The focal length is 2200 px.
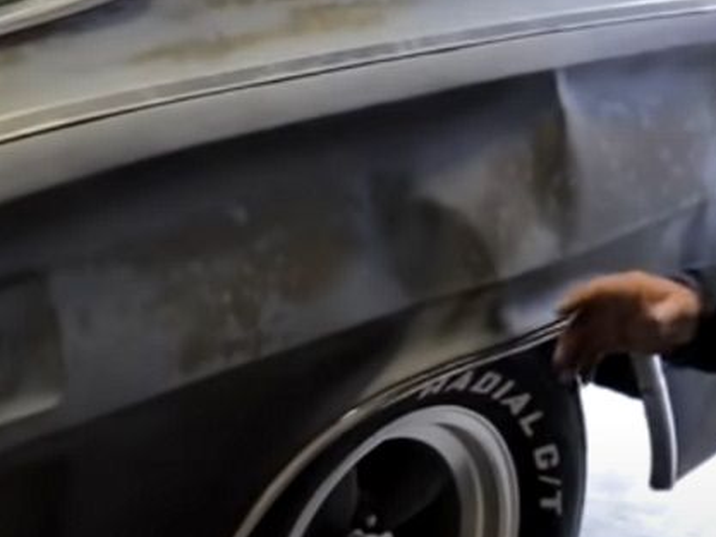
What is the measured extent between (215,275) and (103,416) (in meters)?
0.19

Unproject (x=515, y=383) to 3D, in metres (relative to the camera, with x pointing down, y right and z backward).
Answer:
(0.14, 0.19, -2.61)

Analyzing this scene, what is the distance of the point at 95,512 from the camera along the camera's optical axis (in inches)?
82.7

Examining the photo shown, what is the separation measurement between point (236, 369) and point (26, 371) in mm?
263

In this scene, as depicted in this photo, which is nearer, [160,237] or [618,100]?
[160,237]

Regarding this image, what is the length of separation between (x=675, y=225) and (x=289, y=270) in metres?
0.68

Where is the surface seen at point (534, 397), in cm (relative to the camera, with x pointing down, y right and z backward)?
(15, 21, -266)

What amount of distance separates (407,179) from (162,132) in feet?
1.19

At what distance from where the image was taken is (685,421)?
284cm

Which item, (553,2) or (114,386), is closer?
(114,386)

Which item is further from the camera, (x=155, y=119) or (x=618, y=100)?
(x=618, y=100)

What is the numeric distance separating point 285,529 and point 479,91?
530mm

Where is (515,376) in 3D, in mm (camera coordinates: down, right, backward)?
(127, 186, -2602)

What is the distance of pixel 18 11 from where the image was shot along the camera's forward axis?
2.10 meters

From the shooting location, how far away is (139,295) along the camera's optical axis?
2.10 meters

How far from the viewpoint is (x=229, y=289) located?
2.19m

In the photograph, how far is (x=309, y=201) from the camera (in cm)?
226

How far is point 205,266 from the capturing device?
7.09 ft

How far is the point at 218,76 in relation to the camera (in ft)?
7.18

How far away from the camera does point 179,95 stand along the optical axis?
214 cm

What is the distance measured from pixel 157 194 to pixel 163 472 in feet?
0.90
